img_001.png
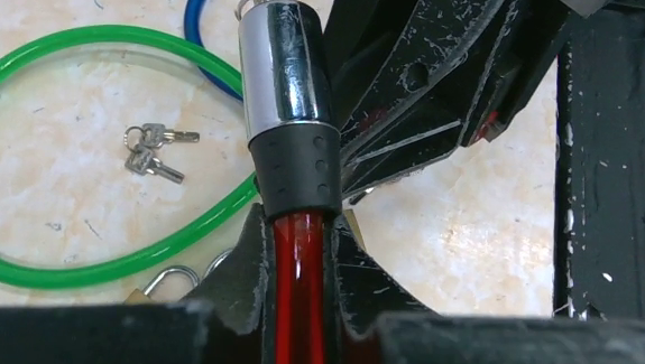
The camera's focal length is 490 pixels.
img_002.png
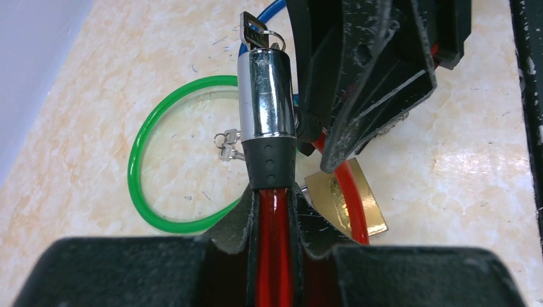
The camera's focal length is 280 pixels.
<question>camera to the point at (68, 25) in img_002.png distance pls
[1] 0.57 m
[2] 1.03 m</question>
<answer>1</answer>
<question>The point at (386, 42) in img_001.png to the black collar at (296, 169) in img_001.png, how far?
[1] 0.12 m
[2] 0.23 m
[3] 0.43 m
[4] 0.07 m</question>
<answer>4</answer>
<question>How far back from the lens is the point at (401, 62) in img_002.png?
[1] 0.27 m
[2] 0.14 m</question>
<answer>2</answer>
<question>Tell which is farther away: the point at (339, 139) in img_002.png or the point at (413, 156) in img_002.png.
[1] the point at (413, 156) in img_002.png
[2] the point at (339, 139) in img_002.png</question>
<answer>1</answer>
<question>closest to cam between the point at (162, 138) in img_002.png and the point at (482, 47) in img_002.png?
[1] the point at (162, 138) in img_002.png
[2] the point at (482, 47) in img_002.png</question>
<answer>2</answer>
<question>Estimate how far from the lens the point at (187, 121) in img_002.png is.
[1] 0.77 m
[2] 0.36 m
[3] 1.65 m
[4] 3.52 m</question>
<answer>2</answer>
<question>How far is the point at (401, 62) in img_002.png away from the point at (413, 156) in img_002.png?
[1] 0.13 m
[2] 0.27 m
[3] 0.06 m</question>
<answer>1</answer>
